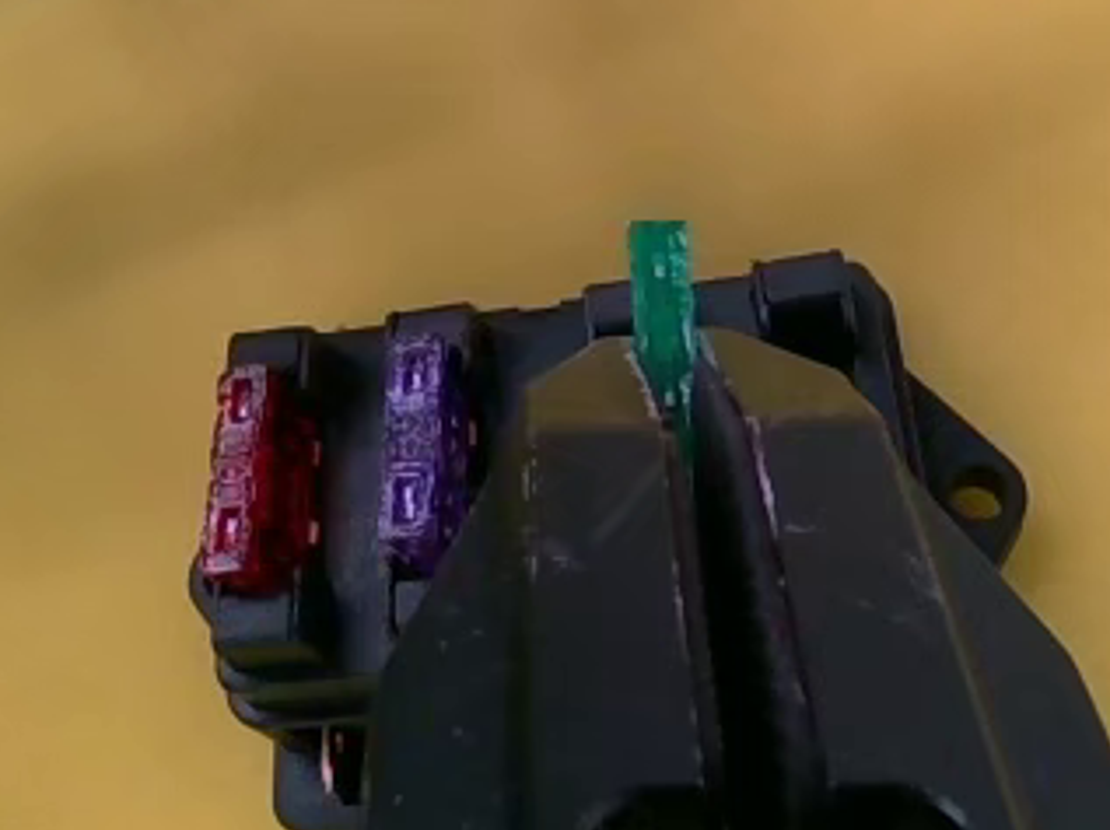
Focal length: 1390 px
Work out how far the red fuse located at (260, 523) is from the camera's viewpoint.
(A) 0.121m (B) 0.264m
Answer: (A)
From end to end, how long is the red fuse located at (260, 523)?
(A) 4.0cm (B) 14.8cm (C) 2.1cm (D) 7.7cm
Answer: (C)
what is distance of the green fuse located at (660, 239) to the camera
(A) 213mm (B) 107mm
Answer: (B)
